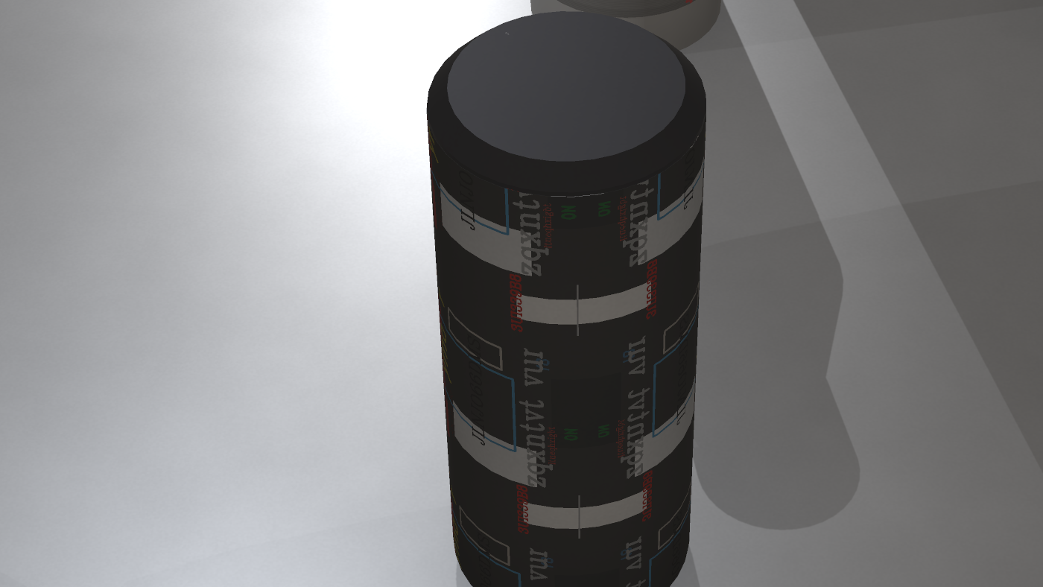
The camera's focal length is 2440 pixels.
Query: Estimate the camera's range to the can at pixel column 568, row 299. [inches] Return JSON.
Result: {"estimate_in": 18.2}
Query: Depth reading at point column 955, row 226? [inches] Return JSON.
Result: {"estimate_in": 24.7}
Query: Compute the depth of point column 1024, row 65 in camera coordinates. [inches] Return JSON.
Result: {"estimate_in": 26.6}
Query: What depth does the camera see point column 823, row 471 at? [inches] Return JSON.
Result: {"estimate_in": 22.4}
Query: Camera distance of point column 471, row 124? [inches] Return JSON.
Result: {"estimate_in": 17.8}
